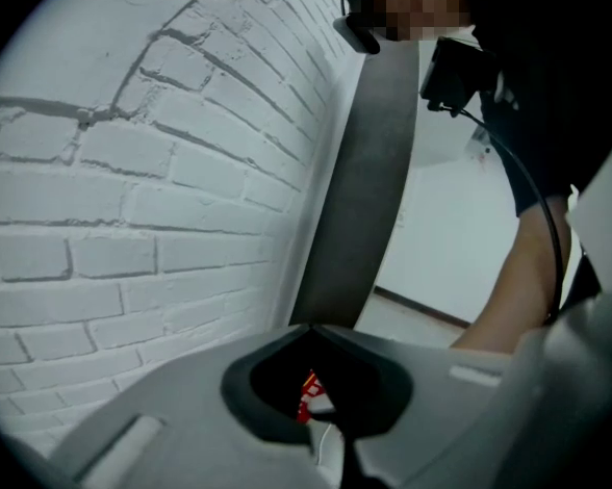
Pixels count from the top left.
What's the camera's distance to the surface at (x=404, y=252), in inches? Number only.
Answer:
106.5
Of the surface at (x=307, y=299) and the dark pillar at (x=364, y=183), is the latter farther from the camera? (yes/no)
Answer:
no
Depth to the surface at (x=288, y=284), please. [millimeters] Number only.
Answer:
453
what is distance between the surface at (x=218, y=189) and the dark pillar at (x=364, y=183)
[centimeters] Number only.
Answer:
34.4
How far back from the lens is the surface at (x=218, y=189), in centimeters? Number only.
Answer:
21.6
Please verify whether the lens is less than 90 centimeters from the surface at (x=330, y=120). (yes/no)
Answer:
yes
